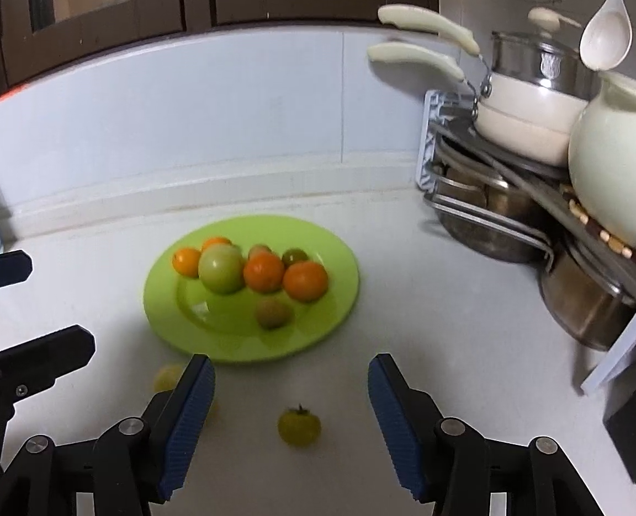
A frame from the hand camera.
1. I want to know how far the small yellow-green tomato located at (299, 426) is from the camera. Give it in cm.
20.7cm.
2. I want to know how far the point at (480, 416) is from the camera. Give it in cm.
23.1cm.
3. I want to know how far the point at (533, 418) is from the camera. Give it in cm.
22.3cm.
